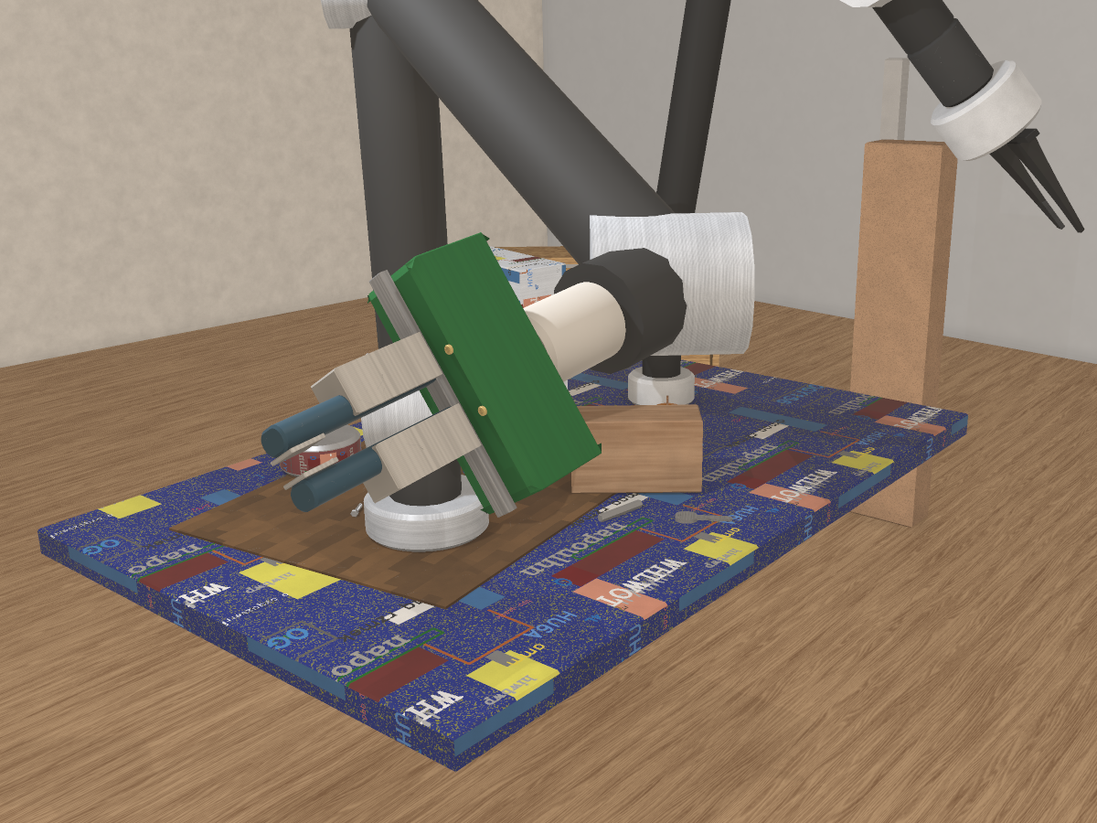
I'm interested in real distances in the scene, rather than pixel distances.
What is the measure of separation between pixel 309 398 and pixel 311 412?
3329 millimetres

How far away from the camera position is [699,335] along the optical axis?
69.2 centimetres

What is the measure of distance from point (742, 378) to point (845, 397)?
0.143m

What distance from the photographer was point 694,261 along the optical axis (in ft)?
2.220

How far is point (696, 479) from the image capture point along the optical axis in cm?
114.1

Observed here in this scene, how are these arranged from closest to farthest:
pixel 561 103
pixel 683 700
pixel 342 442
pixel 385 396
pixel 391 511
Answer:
pixel 385 396
pixel 561 103
pixel 391 511
pixel 342 442
pixel 683 700

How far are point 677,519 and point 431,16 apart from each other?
0.501m

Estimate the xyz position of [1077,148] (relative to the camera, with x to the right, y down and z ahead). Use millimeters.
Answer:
(1727, -858, 3850)

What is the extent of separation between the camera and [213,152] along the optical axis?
4.592 meters

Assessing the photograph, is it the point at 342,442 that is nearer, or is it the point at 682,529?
the point at 682,529

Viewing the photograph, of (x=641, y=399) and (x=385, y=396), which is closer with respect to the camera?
(x=385, y=396)

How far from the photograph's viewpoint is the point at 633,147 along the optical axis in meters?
5.301

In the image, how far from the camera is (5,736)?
197.8 centimetres

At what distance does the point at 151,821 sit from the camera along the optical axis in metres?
1.754

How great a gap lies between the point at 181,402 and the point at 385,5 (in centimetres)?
312.4

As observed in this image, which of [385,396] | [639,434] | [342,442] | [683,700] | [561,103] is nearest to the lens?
[385,396]

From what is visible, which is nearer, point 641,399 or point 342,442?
point 342,442

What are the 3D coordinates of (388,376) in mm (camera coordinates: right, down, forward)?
(-75, -17, 553)

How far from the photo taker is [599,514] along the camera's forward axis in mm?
1088

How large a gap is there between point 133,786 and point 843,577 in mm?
1438

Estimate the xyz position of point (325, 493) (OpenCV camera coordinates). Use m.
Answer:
(-0.097, 0.036, 0.515)

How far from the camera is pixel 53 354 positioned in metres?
4.342

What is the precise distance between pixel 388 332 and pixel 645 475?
0.578m
